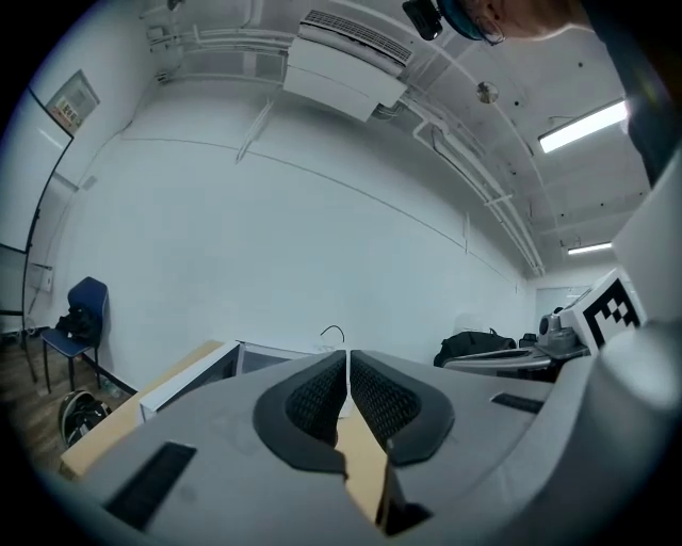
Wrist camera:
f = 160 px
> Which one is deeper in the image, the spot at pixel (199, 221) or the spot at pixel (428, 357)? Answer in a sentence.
Checking the spot at pixel (428, 357) against the spot at pixel (199, 221), the farther from the camera turns out to be the spot at pixel (428, 357).
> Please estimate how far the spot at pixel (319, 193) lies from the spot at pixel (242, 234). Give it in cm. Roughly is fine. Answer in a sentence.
The spot at pixel (319, 193) and the spot at pixel (242, 234) are 61 cm apart.
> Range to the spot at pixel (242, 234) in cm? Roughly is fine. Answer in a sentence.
Judging by eye, the spot at pixel (242, 234) is 89 cm from the camera.
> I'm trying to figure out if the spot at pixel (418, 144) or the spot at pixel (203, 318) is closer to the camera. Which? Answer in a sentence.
Depth-wise, of the spot at pixel (418, 144) and the spot at pixel (203, 318), the nearer is the spot at pixel (203, 318).
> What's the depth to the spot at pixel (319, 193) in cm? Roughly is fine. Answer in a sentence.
In this image, the depth of the spot at pixel (319, 193) is roughly 111 cm.
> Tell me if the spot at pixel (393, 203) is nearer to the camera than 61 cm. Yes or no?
no
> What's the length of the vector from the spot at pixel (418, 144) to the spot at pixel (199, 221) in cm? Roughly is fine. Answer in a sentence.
As the crow flies, the spot at pixel (418, 144) to the spot at pixel (199, 221) is 241 cm.
